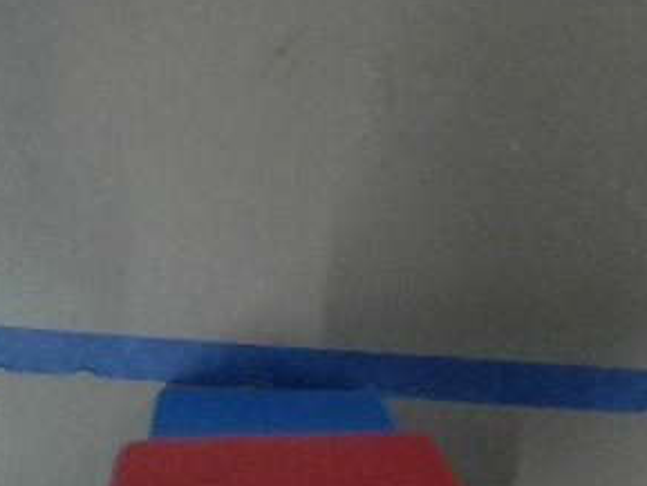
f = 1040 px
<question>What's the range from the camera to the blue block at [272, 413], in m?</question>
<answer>0.209 m</answer>
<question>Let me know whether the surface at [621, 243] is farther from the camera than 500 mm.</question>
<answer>no</answer>
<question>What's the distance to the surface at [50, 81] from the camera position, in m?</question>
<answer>0.208 m</answer>
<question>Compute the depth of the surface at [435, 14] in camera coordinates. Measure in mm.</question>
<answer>214 mm</answer>
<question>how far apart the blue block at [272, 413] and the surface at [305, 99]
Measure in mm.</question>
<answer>64 mm</answer>
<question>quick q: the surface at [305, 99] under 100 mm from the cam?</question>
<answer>no</answer>
